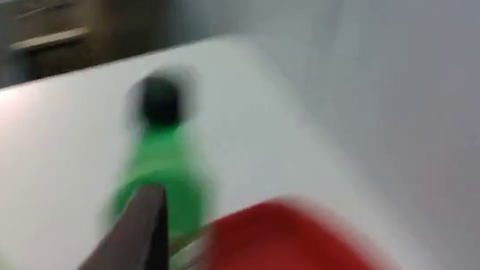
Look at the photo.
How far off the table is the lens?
Roughly 417 millimeters.
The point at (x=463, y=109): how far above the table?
Roughly 161 millimeters.
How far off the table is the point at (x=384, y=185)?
Roughly 36 millimeters.
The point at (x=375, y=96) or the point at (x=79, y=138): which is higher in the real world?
The point at (x=375, y=96).
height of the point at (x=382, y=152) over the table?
Roughly 65 millimeters.
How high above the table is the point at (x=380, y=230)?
Roughly 0 millimeters.
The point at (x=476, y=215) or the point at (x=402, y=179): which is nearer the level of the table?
The point at (x=402, y=179).
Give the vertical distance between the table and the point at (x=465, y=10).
Roughly 229 millimeters.
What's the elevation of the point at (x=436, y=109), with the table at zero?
Roughly 144 millimeters.
